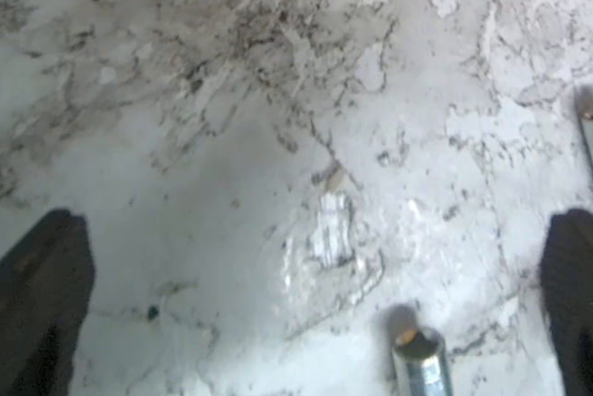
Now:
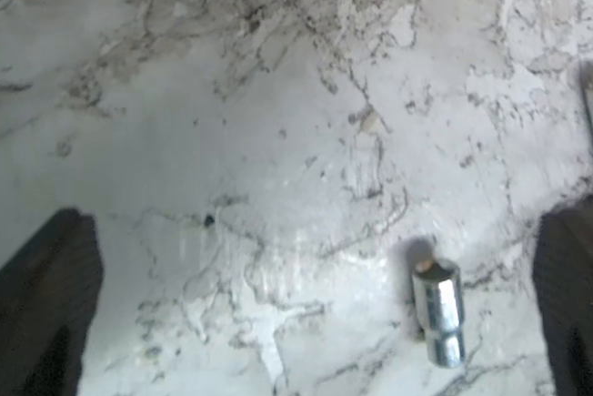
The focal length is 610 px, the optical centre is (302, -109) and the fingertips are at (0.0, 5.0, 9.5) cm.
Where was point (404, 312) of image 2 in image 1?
[385, 391]
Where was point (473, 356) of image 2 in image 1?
out of view
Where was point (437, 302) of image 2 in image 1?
[420, 383]
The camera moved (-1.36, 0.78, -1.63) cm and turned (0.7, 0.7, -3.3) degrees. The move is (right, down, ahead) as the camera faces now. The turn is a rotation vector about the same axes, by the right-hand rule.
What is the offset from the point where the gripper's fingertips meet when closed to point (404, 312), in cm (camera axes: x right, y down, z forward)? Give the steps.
In image 1: (385, 391)
Lens distortion: small
Corrected for the turn = (385, 391) rotated by (-0.7, -0.7, 3.3) degrees = (349, 407)
Parallax in y = 407 - 312 = 95 px
Pixels from centre = 407 - (-109) = 516 px
Depth = (focal length * move down - pixels from centre * move ahead) / parallax = (610 * 0.78 - 516 * (-1.63)) / 95 = (475.8 - (-841.08)) / 95 = 1316.88 / 95 = 13.9 cm
Right of the camera ≈ 2.3 cm
Down from the camera ≈ 9.0 cm
Offset = (right, down, depth) - fingertips = (2.3, 9.0, 13.9) - (0.0, 5.0, 9.5) = (2.3, 4.0, 4.4) cm
Between the fingers? no
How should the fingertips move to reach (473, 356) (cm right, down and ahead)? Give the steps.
In image 1: out of view, so can't triangulate
Depth ≈ 15.0 cm
Right of the camera ≈ 4.2 cm
Down from the camera ≈ 10.7 cm
Offset = (right, down, depth) - fingertips = (4.2, 10.7, 15.0) - (0.0, 5.0, 9.5) = (4.2, 5.7, 5.5) cm
Between the fingers? no
